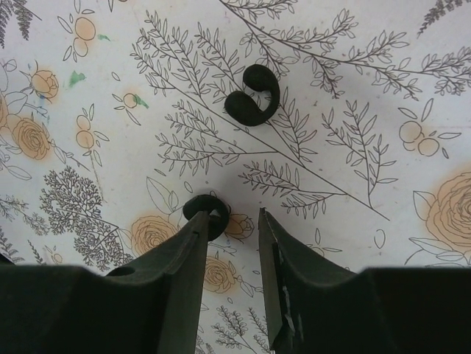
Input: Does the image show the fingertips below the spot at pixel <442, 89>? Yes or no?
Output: Yes
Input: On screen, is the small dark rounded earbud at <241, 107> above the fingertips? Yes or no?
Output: Yes
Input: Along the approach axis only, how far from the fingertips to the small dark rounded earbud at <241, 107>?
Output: About 2.8 cm
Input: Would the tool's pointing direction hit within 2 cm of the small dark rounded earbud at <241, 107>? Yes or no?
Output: No
